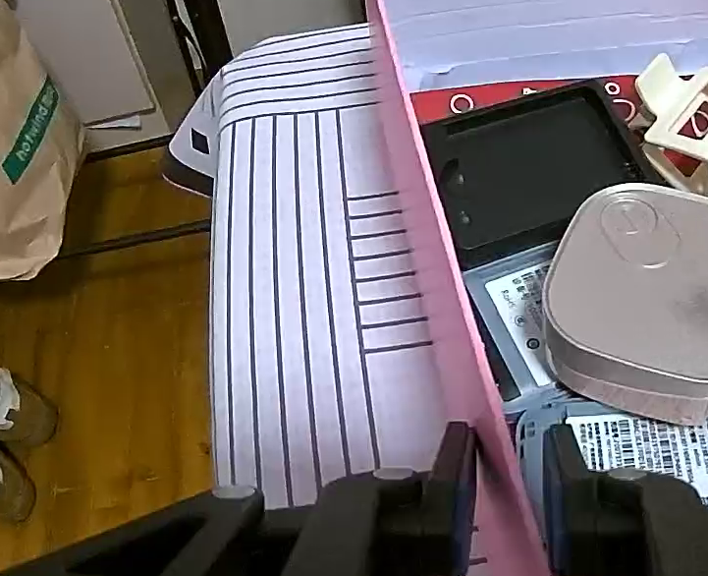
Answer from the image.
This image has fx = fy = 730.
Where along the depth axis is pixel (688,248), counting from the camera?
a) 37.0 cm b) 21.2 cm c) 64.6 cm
b) 21.2 cm
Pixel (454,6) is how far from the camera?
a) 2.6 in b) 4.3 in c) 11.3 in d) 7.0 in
c) 11.3 in
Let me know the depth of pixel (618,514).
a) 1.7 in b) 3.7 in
b) 3.7 in
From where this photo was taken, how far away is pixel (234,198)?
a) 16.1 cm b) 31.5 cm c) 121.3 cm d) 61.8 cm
b) 31.5 cm
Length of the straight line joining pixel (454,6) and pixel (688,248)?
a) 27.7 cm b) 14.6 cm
b) 14.6 cm
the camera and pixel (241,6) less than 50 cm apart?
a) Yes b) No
b) No
